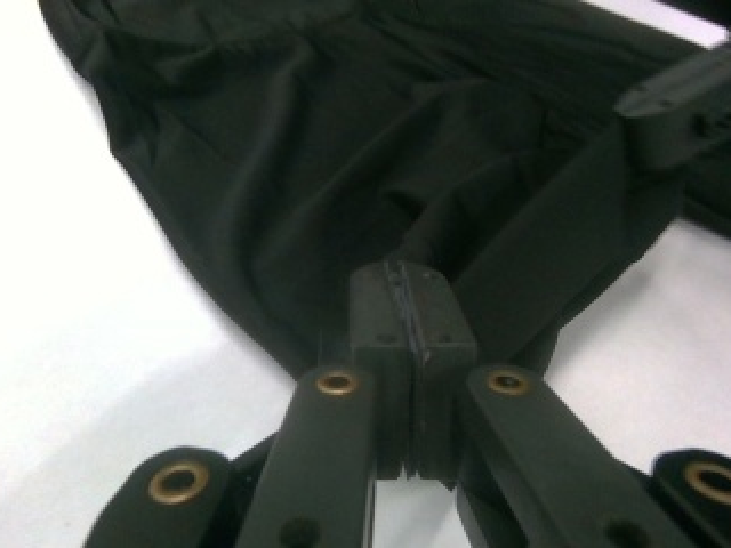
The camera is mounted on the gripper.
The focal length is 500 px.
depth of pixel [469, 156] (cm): 23
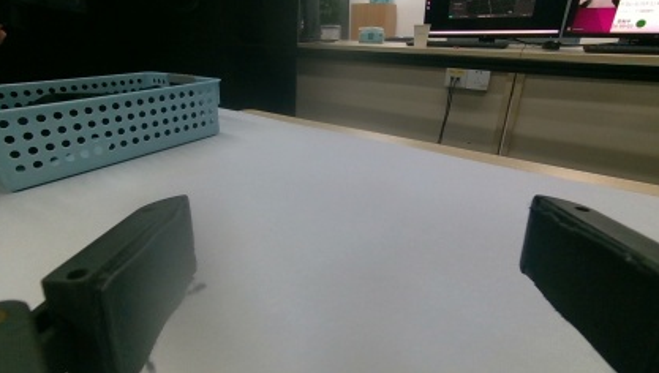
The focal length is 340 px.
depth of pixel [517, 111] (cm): 137
